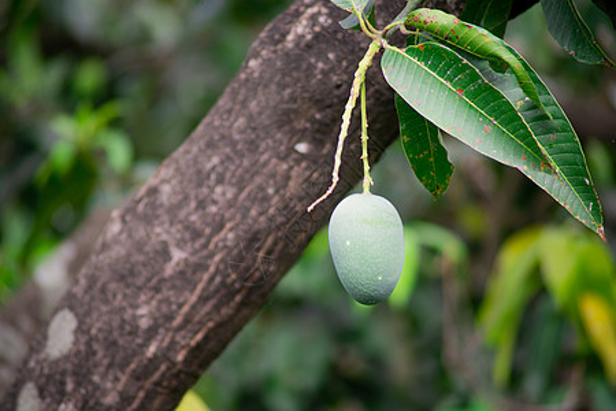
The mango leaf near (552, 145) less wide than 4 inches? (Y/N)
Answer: Y
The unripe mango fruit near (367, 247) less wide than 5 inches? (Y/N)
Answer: Y
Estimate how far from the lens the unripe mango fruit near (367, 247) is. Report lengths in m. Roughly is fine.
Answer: 0.73 metres
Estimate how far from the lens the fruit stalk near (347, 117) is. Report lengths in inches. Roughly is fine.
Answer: 28 inches
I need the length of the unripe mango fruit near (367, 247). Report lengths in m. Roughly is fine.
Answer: 0.08 metres
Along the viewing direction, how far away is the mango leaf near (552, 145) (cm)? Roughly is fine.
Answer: 72 centimetres
